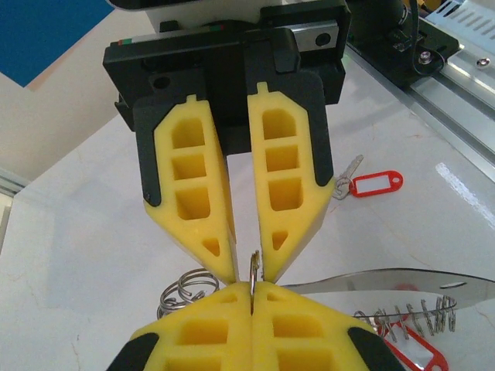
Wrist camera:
Moving the keys located at (348,171) away from the photo's centre by pulling: which side is the puller on, left or right? Format: JSON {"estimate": "right"}
Seen from the wrist camera, if the arm fetches the keys located at (348,171) and brings it back to the gripper's starting point, is the trip out a move to the left? Format: JSON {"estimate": "no"}
